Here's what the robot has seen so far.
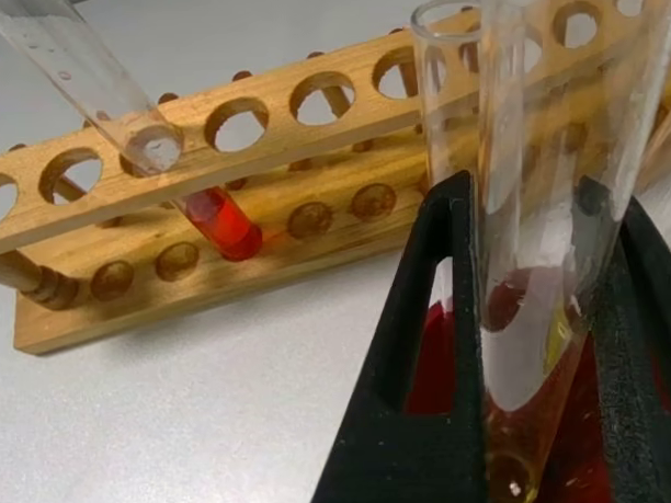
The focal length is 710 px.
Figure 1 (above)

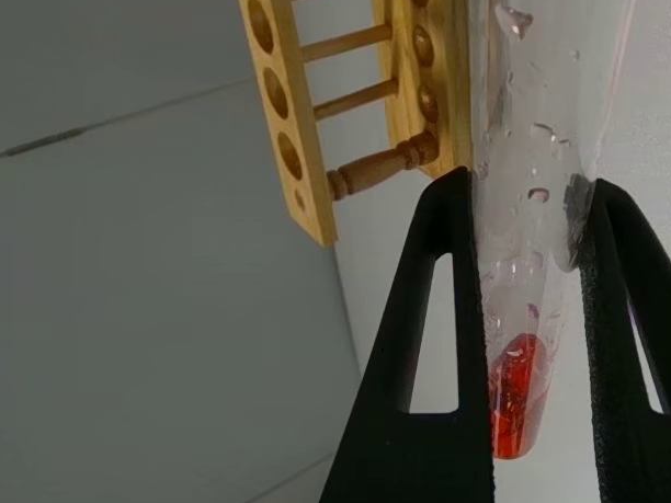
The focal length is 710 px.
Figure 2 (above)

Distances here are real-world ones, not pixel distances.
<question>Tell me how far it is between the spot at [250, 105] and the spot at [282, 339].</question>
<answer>about 225 millimetres</answer>
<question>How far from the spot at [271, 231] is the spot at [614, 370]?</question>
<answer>about 535 millimetres</answer>
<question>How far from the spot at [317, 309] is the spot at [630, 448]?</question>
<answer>about 600 millimetres</answer>
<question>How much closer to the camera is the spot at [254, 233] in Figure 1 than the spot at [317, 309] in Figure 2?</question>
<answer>361 millimetres</answer>
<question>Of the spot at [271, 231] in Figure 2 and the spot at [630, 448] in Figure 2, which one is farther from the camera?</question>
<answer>the spot at [271, 231] in Figure 2</answer>
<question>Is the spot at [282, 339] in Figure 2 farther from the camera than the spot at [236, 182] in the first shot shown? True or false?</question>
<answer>true</answer>
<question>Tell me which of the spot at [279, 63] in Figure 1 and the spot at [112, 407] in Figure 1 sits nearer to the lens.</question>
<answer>the spot at [112, 407] in Figure 1</answer>
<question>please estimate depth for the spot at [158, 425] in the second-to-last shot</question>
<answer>about 312 millimetres</answer>
